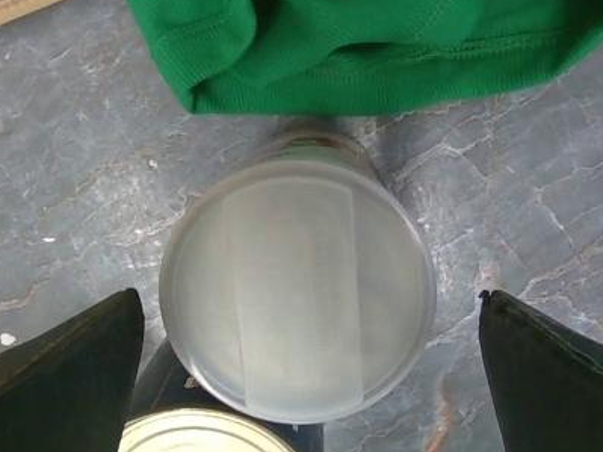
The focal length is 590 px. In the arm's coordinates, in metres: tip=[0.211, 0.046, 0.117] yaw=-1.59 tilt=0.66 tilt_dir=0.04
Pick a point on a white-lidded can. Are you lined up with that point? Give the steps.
White-lidded can: at (296, 292)
Spot straight below the gripper: (308, 311)
Offset right in the picture ≈ -0.002 m
Offset up in the picture ≈ 0.009 m
Picture right, in the arm's axes = (cos(yaw), sin(yaw)) = (cos(-1.59), sin(-1.59)) = (-0.019, -1.000)
Picture up, in the arm's axes = (-sin(yaw), cos(yaw)) = (1.000, -0.019)
Move = offset right × picture right + offset up × picture up = -0.002 × (-0.019, -1.000) + 0.009 × (1.000, -0.019) = (0.009, 0.002) m
Target = tip + move = (0.211, 0.046) + (0.009, 0.002) = (0.220, 0.048) m
Distance to move = √(0.009² + 0.002²) = 0.009 m
Lined up (within 0.02 m)? 0.009 < 0.02, so yes
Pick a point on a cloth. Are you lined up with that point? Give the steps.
Cloth: at (381, 23)
Spot straight below the gripper: (308, 311)
Offset right in the picture ≈ 0.021 m
Offset up in the picture ≈ 0.079 m
Picture right, in the arm's axes = (cos(yaw), sin(yaw)) = (cos(-1.59), sin(-1.59)) = (-0.019, -1.000)
Picture up, in the arm's axes = (-sin(yaw), cos(yaw)) = (1.000, -0.019)
Move = offset right × picture right + offset up × picture up = 0.021 × (-0.019, -1.000) + 0.079 × (1.000, -0.019) = (0.079, -0.023) m
Target = tip + move = (0.211, 0.046) + (0.079, -0.023) = (0.290, 0.023) m
Distance to move = √(0.079² + (-0.023)²) = 0.082 m
Lined up (within 0.02 m)? 0.082 ≥ 0.02, so no
